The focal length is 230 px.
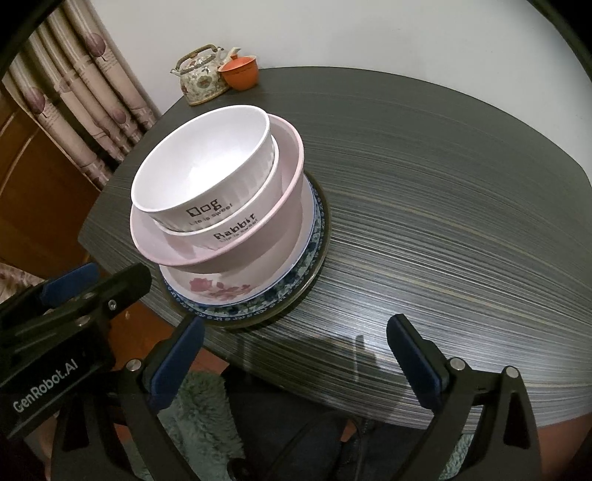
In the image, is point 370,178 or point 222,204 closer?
point 222,204

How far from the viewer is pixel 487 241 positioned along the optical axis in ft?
0.654

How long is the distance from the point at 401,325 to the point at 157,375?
0.105 meters

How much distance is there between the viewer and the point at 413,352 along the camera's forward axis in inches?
3.12

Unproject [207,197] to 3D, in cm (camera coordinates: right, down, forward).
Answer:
(-4.6, -2.8, 11.0)

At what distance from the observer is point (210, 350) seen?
8.37 inches

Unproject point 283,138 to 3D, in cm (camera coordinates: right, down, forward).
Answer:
(-0.9, -8.8, 16.3)

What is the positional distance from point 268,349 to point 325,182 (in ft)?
0.650

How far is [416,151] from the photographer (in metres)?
0.263

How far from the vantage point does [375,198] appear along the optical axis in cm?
24.6

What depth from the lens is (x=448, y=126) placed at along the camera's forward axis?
0.902 feet

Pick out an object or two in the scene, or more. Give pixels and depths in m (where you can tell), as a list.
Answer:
- wide pink bowl (289, 167)
- blue-rimmed plate (296, 281): 0.184 m
- floral teapot (202, 80): 0.374 m
- orange lidded cup (241, 74): 0.362 m
- white rose plate (222, 289): 0.175 m
- dark table (444, 207): 0.226 m

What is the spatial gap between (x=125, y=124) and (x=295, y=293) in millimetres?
1001

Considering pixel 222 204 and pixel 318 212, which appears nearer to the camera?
pixel 222 204

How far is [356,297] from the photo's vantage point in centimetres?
20.9

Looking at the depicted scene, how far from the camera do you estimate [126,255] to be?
0.948 ft

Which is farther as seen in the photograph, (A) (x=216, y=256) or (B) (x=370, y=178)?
(B) (x=370, y=178)

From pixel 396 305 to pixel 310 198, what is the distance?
0.128m
